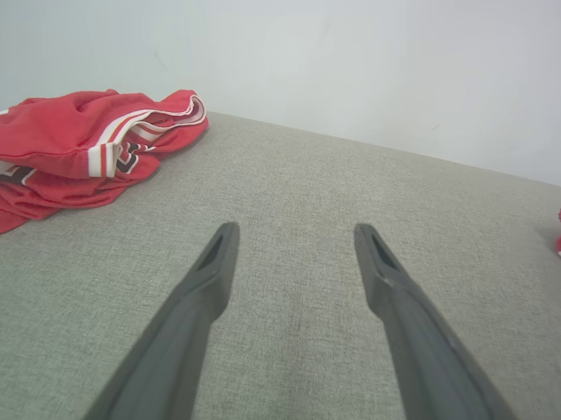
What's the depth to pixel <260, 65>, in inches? 23.4
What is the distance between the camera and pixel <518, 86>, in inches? 21.4
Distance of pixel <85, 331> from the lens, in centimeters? 16.4
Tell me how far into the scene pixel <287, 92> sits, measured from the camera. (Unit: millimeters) 614
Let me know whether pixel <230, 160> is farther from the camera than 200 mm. Yes.
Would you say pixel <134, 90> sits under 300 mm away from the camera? No.
